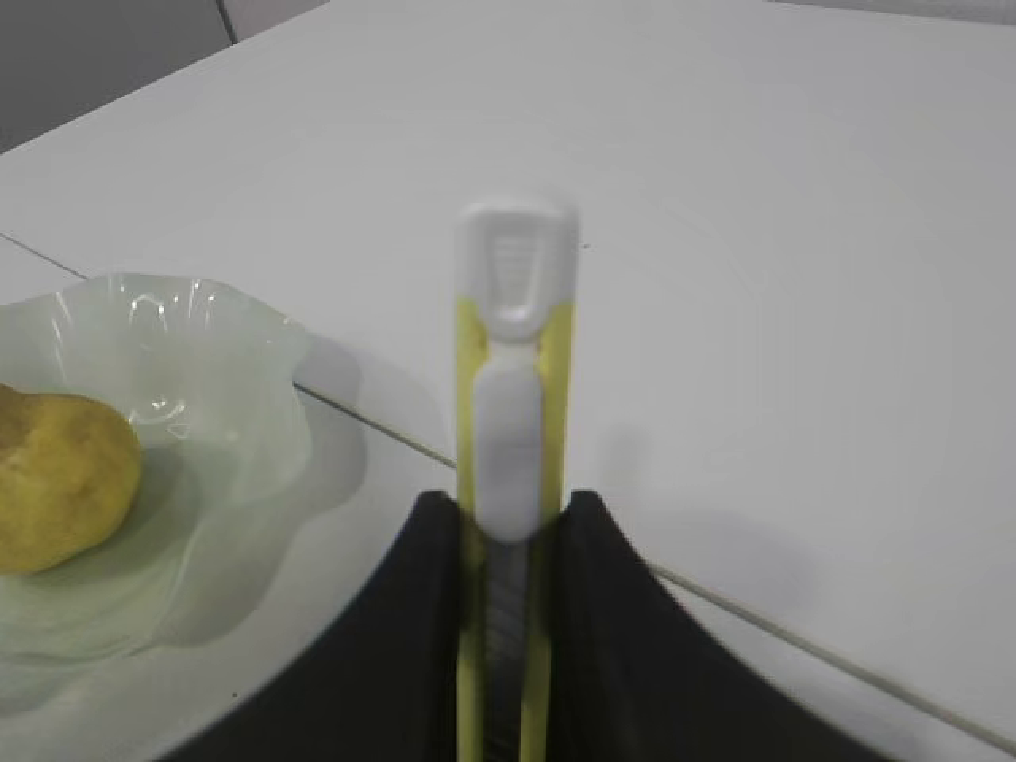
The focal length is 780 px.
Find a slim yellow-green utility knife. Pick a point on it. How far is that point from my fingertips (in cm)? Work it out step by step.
Where the fingertips would meet: at (503, 514), depth ≈ 12.1 cm
Slim yellow-green utility knife: at (516, 245), depth ≈ 8.9 cm
Ahead = object depth − fingertip depth = 8.9 − 12.1 = -3.2 cm
Right of the fingertips ≈ 0.2 cm
Down from the fingertips ≈ -3.8 cm
Distance = √(ahead² + right² + down²) = √((-3.2)² + 0.2² + (-3.8)²) = 5.0 cm
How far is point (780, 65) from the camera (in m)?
0.595
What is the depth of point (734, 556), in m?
0.285
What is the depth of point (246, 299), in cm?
35.3
